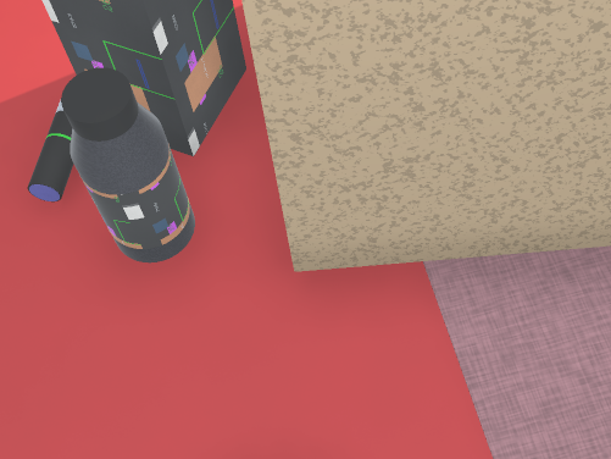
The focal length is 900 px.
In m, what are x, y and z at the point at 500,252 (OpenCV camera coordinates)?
(0.100, 0.012, 0.456)

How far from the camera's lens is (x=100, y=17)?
1.402 feet

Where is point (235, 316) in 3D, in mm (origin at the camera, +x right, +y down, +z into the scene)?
(-35, 44, 455)

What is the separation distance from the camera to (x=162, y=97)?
46.4 cm

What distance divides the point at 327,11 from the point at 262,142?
0.208 m

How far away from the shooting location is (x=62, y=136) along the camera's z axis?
0.498m

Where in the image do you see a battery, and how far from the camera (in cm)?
(54, 160), 49.0 cm

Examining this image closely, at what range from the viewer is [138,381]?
44.1cm

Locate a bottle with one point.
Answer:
(127, 166)

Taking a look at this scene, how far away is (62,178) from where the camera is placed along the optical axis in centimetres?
49.0

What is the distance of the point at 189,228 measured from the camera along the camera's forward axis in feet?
1.554

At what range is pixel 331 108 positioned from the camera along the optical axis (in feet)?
1.142

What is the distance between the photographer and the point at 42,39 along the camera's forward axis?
1.834 ft

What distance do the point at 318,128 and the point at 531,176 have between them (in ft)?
0.338
